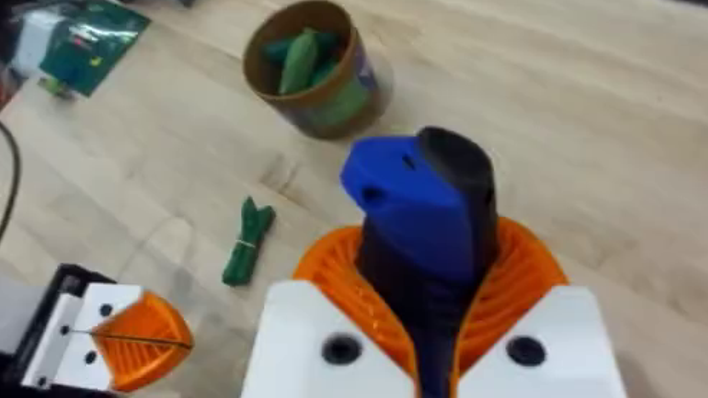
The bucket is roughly 13.7 centimetres across.
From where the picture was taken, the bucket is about 59.4 centimetres away.
